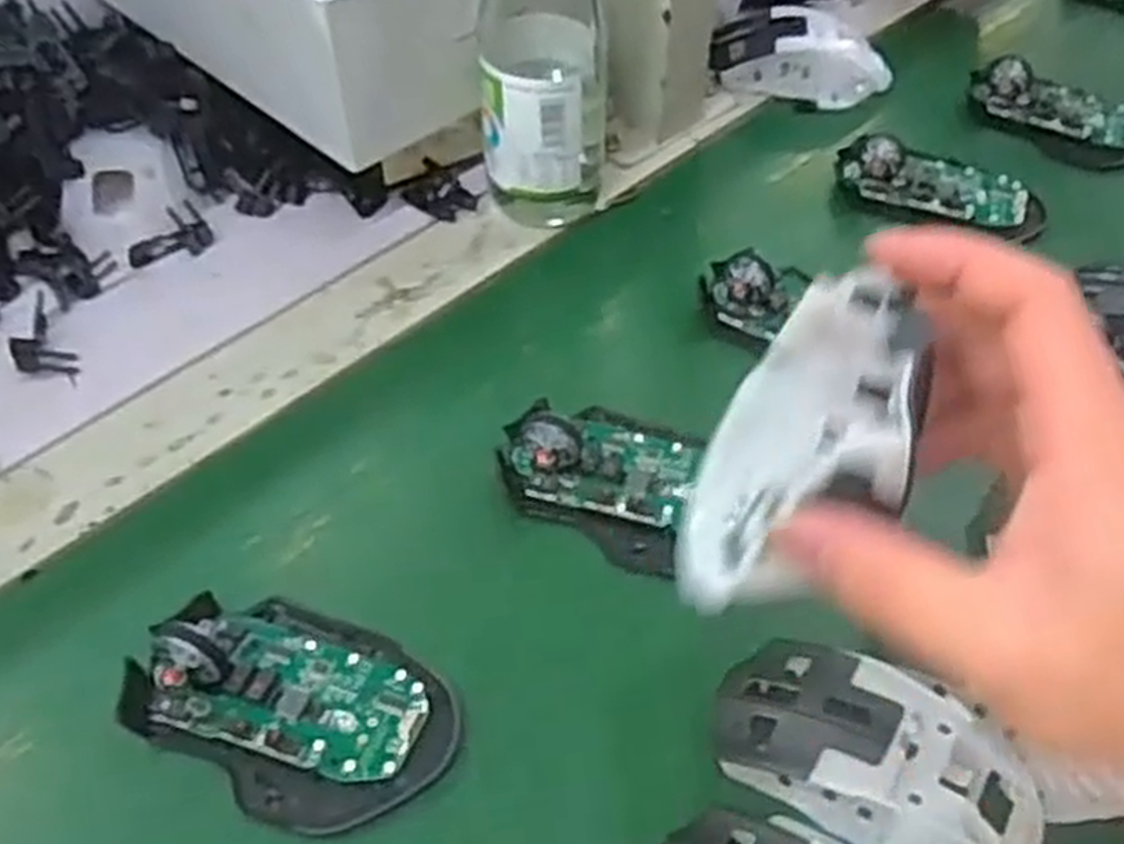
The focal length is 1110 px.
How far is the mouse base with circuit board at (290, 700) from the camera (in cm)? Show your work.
Endpoints: (163, 620), (415, 799)
True size: about 11.1 cm
Size in pixels = sqrt((415 - 163)^2 + (799 - 620)^2) = 309 px
Depth = focal length * true size / size in pixels = 1110 * 11.1 / 309 = 39.9 cm
